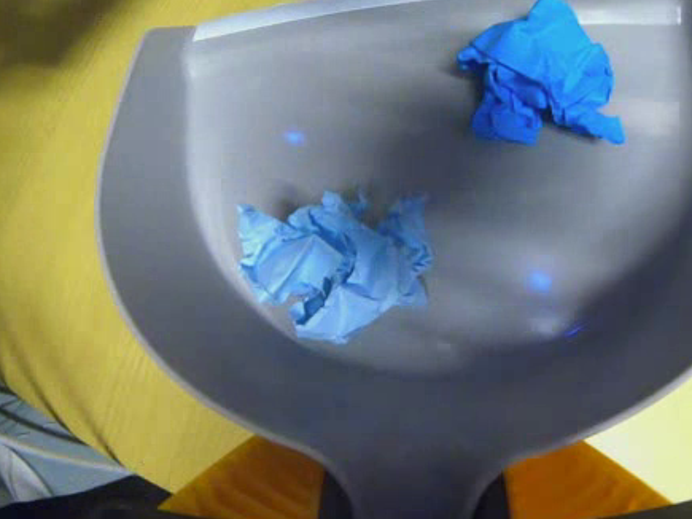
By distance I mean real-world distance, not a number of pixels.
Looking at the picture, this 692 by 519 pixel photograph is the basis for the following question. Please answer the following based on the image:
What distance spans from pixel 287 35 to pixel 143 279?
0.335 ft

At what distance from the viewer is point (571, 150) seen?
137 mm

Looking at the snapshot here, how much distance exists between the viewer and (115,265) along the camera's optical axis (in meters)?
0.137

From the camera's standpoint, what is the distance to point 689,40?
12.1cm

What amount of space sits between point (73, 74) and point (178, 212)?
11.8 cm

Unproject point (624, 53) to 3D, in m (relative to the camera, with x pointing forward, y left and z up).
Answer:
(0.128, -0.086, 0.070)

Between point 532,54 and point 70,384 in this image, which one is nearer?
point 532,54

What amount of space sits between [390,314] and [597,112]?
9.3 centimetres

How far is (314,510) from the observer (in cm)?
9.5

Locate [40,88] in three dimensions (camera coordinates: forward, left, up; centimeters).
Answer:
(21.0, 15.7, 8.8)

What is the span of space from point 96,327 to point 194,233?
7.5 cm

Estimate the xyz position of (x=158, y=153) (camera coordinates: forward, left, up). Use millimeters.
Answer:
(163, 65, 38)

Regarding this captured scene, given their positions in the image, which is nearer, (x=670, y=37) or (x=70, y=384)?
(x=670, y=37)

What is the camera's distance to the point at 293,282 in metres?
0.160

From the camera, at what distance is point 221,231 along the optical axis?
6.74 inches

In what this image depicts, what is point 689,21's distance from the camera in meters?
0.119

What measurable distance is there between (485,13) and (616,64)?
0.148 feet

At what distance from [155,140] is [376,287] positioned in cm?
9.2

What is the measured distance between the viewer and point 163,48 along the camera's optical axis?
0.160 m

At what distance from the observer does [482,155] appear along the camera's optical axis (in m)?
0.146
